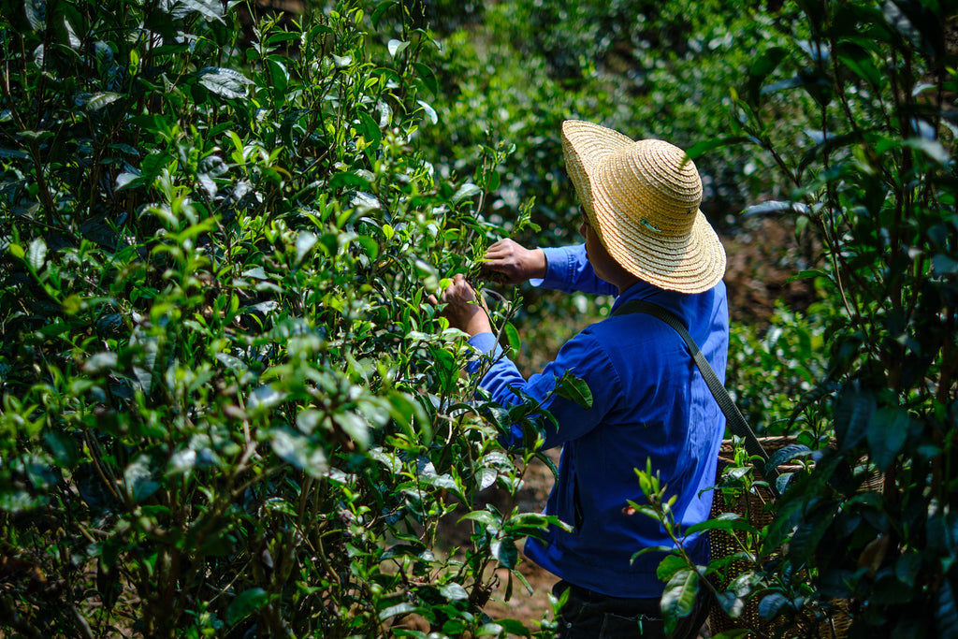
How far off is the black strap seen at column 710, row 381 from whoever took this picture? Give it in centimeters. 187.3
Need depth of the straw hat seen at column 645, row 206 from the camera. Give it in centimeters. 189.3
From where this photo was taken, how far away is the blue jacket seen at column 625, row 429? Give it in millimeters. 1851
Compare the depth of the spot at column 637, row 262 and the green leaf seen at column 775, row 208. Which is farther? spot at column 637, row 262
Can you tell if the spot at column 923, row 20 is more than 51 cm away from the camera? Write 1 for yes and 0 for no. 1
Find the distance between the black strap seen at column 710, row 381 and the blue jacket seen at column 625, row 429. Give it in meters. 0.188
